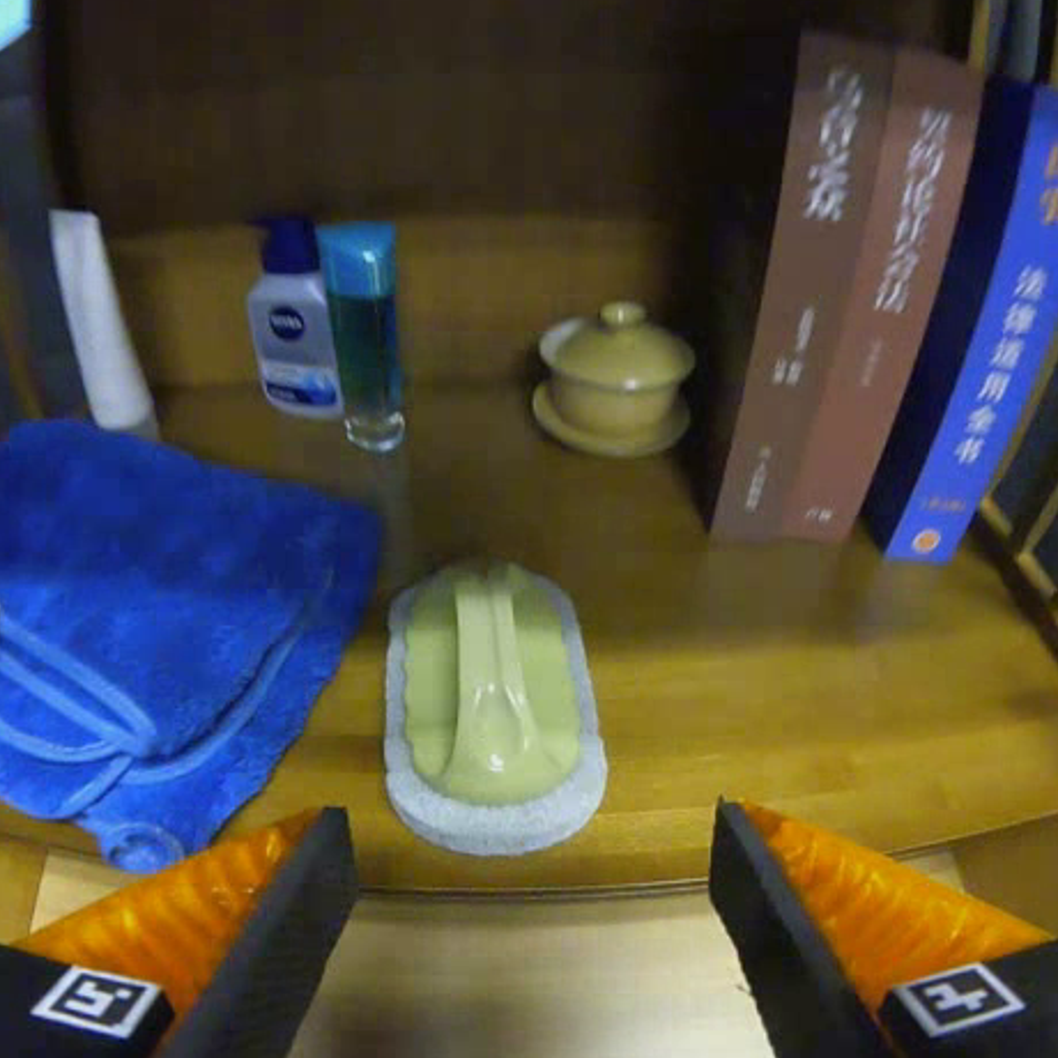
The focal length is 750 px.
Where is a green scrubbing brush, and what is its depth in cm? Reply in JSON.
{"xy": [495, 709], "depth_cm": 22.0}
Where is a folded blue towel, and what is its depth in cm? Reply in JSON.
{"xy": [116, 631], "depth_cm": 22.2}
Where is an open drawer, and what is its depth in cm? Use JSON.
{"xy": [525, 1049], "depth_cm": 25.3}
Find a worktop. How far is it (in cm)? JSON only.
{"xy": [801, 681], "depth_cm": 29.3}
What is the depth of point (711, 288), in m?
0.379
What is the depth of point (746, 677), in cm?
29.4
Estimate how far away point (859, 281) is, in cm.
26.6
